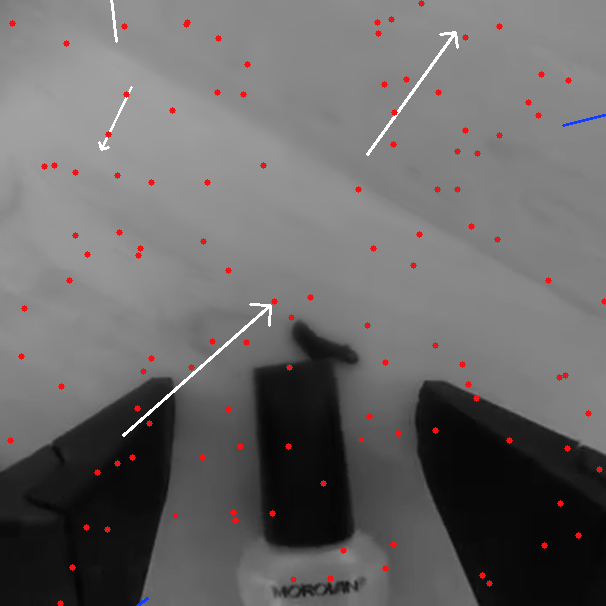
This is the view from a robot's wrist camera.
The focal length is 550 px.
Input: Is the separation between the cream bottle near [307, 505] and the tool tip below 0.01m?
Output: no
